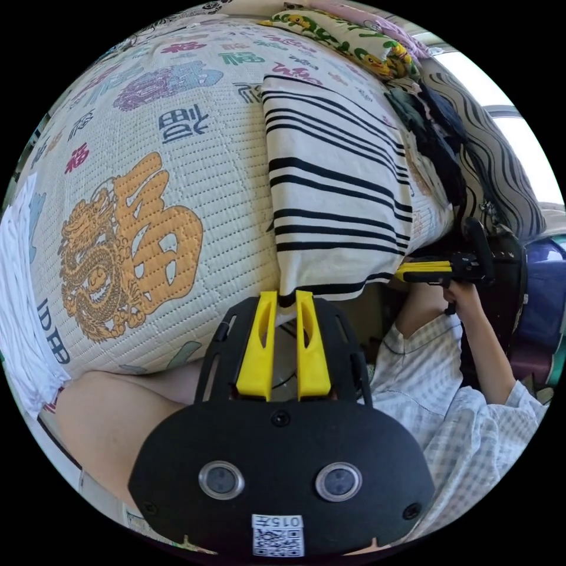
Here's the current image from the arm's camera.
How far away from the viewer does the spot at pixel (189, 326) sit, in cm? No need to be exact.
Around 16 centimetres.
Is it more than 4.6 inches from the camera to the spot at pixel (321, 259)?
Yep
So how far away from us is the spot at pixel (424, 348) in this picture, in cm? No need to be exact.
Somewhere near 24 centimetres.
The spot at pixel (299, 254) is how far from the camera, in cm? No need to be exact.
Somewhere near 18 centimetres.
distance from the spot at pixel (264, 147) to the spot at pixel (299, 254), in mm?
I'd say 155 millimetres.
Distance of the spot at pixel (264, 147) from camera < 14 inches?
Yep
